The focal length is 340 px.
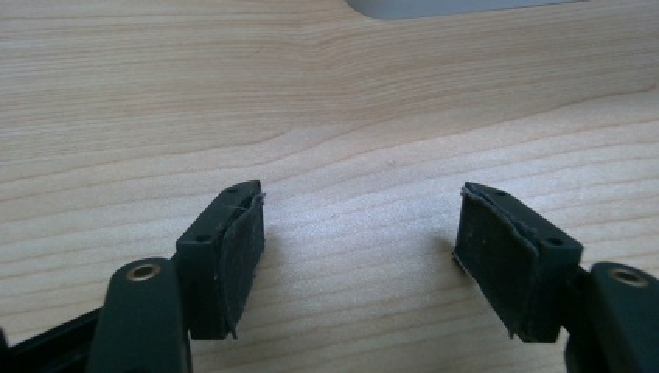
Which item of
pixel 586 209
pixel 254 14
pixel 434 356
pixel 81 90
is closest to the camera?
pixel 434 356

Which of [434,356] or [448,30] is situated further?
[448,30]

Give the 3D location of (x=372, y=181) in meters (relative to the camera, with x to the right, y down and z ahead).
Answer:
(0.016, -0.002, 0.119)

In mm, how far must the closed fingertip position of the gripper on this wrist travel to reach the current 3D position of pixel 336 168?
17

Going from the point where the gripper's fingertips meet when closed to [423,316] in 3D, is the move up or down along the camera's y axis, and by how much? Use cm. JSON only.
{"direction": "down", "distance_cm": 3.1}

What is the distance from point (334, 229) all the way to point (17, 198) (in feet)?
0.358

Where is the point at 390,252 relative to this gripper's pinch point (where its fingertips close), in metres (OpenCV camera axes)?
(0.009, 0.014, -0.007)

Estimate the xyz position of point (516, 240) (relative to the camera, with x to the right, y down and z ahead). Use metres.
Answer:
(0.039, 0.011, 0.069)

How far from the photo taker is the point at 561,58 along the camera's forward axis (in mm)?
149

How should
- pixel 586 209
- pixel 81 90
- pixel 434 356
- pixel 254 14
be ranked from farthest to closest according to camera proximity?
pixel 254 14
pixel 81 90
pixel 586 209
pixel 434 356

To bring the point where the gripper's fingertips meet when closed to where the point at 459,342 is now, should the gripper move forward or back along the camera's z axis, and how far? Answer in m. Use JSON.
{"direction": "back", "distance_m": 0.019}

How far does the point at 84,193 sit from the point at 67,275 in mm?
29

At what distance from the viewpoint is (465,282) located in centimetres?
10.2

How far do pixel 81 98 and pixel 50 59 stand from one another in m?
0.032

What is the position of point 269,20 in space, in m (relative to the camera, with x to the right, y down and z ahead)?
(-0.028, -0.079, 0.161)

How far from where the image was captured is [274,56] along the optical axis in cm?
14.9

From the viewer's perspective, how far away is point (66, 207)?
11.3 centimetres

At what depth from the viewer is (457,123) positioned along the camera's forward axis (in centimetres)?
13.1

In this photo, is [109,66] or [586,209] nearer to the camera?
[586,209]

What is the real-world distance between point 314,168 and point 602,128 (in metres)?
0.113

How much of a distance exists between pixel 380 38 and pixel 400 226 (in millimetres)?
93

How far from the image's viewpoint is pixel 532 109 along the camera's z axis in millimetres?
134

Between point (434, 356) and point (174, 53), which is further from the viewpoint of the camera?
point (174, 53)

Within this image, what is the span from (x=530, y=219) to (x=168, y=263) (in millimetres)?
74

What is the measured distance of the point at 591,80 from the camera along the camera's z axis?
0.143 meters

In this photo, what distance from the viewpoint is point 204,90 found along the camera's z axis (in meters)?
0.139

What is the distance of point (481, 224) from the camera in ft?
0.264
